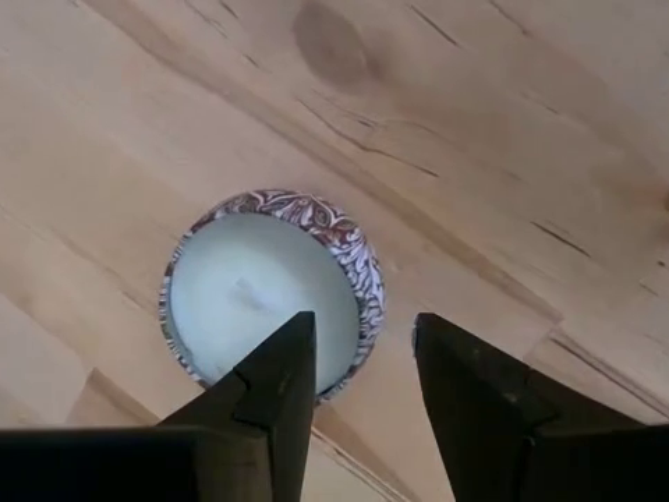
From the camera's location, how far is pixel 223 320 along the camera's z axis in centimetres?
12.6

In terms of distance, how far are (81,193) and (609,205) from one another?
180 mm

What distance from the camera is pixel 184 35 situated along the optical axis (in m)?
0.14

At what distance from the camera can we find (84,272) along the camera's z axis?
0.593 ft

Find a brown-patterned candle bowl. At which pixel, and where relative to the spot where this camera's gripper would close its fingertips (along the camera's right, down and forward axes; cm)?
[273, 292], offset (-2.6, -0.8, 1.1)

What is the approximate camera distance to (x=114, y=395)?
194 millimetres

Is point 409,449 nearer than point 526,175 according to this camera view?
No

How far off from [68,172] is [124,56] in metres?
0.05

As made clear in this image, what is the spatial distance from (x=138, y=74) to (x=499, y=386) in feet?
0.48

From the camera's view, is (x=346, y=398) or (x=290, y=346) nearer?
(x=290, y=346)

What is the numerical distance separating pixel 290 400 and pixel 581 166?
0.344 feet

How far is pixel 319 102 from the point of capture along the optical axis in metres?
0.14

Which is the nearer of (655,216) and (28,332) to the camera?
(655,216)

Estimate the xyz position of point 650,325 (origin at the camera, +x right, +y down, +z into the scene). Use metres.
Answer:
(0.092, 0.022, 0.131)

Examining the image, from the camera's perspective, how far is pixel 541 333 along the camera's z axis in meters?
0.14

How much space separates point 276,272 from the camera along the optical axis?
11.9 centimetres

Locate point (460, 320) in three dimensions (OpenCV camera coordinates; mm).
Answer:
(41, 22, 145)

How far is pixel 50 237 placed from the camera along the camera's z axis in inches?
7.11
